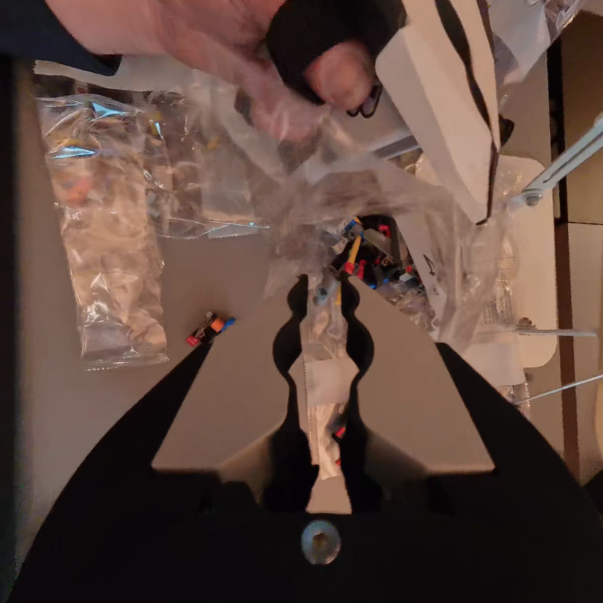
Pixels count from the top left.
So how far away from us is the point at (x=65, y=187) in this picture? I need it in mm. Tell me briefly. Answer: I'd say 255 mm.
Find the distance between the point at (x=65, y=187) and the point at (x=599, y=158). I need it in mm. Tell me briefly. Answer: Looks like 542 mm.
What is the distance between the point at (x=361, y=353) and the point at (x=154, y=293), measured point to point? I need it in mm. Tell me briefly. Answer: 224 mm
